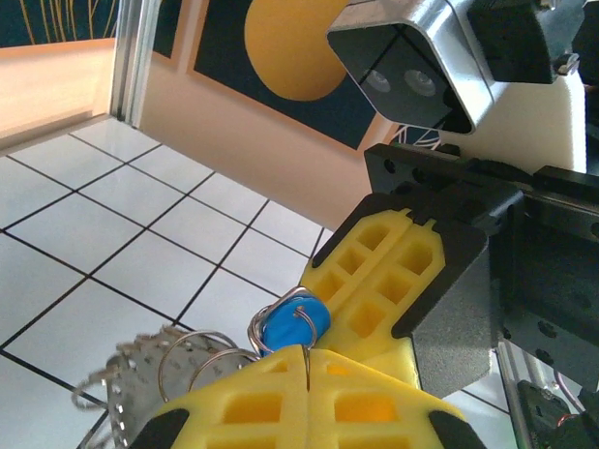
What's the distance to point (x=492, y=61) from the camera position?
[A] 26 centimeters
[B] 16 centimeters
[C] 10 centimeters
[C]
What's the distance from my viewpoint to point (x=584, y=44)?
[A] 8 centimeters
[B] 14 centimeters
[B]
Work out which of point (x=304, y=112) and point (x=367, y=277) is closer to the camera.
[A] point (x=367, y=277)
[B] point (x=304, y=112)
[A]
